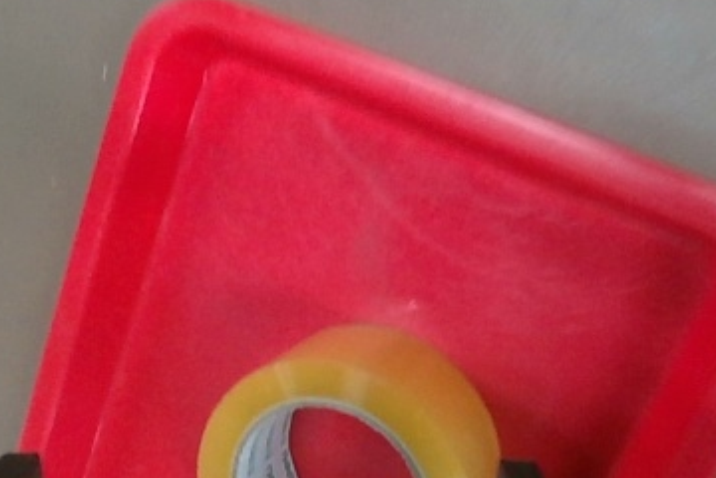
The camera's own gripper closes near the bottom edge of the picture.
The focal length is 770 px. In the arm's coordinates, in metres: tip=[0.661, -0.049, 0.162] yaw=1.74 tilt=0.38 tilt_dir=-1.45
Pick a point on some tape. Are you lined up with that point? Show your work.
Tape: pixel (372, 375)
Spot straight below the gripper: (441, 306)
Offset right in the image ≈ -0.015 m
Offset up in the image ≈ -0.016 m
Image right, in the arm's axes = (cos(yaw), sin(yaw)) = (cos(1.74), sin(1.74)) = (-0.168, 0.986)
Image up, in the arm's axes = (-sin(yaw), cos(yaw)) = (-0.986, -0.168)
Move = offset right × image right + offset up × image up = -0.015 × (-0.168, 0.986) + (-0.016) × (-0.986, -0.168) = (0.018, -0.012) m
New position = tip + move = (0.661, -0.049) + (0.018, -0.012) = (0.679, -0.061) m
Length of the move = √(0.018² + (-0.012)²) = 0.022 m
Lined up (within 0.02 m)? 0.022 ≥ 0.02, so no
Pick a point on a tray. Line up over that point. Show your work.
Tray: pixel (343, 196)
Spot straight below the gripper: (441, 306)
Offset right in the image ≈ -0.041 m
Offset up in the image ≈ 0.045 m
Image right, in the arm's axes = (cos(yaw), sin(yaw)) = (cos(1.74), sin(1.74)) = (-0.168, 0.986)
Image up, in the arm's axes = (-sin(yaw), cos(yaw)) = (-0.986, -0.168)
Move = offset right × image right + offset up × image up = -0.041 × (-0.168, 0.986) + 0.045 × (-0.986, -0.168) = (-0.037, -0.048) m
New position = tip + move = (0.661, -0.049) + (-0.037, -0.048) = (0.624, -0.097) m
Length of the move = √((-0.037)² + (-0.048)²) = 0.061 m
Lined up before the move (within 0.02 m)? 0.061 ≥ 0.02, so no
